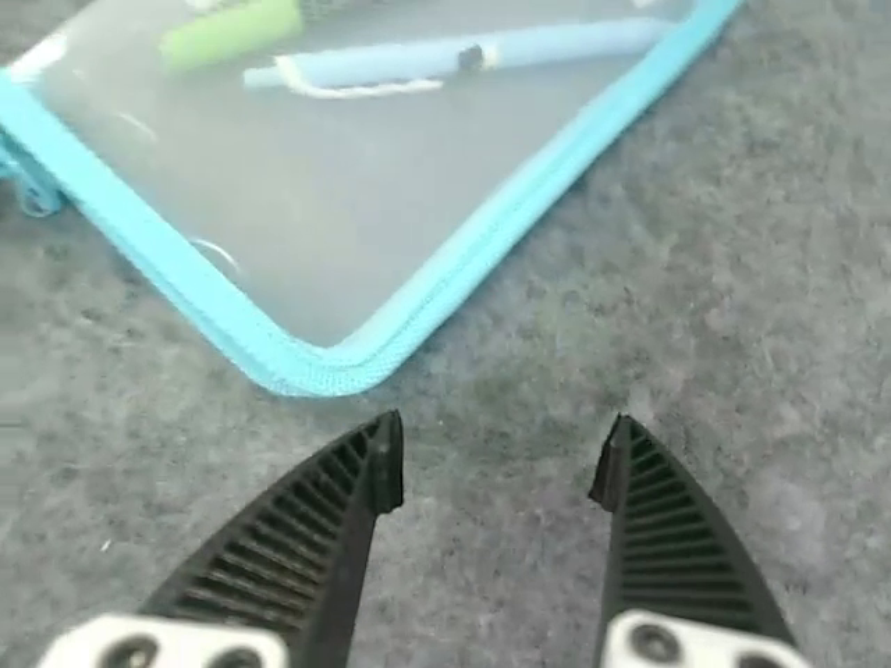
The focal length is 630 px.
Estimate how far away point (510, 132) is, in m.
0.205
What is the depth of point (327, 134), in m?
0.193
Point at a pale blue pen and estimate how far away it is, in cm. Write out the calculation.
Location: (446, 57)
Endpoints: (244, 84), (661, 38)
Apparent size = sqrt((661 - 244)^2 + (84 - 38)^2) = 420 px
Actual size: about 14.3 cm
Distance = focal length * actual size / apparent size = 630 * 14.3 / 420 = 21.4 cm
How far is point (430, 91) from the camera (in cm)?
20.2
